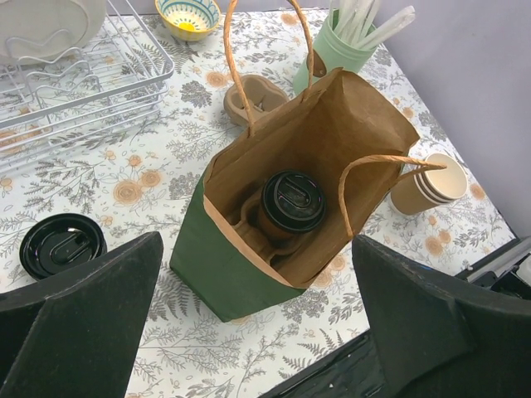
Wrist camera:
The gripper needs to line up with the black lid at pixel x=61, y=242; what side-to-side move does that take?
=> 24.7 centimeters left
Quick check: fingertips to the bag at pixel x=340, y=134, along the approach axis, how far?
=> about 22.2 centimeters
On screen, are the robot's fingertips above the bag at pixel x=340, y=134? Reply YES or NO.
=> NO
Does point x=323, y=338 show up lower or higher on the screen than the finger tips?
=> lower
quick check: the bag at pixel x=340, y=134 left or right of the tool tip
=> right
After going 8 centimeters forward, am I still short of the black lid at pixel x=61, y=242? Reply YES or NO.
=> YES
